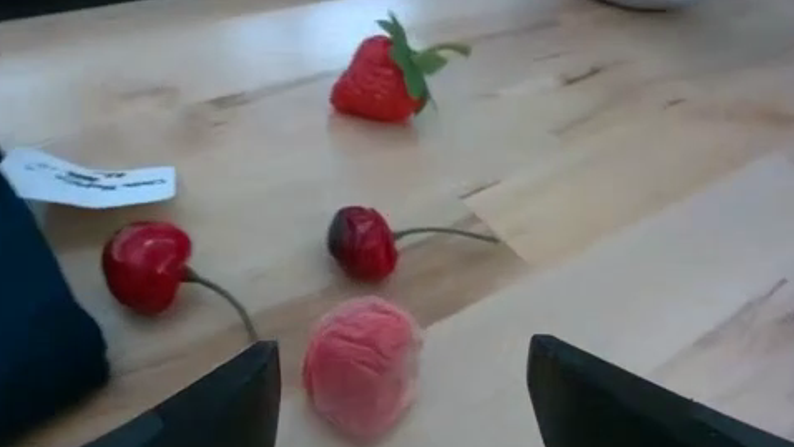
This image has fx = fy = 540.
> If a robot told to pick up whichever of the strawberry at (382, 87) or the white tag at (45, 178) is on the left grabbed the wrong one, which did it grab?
the strawberry
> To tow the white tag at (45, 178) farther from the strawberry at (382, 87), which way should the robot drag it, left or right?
left
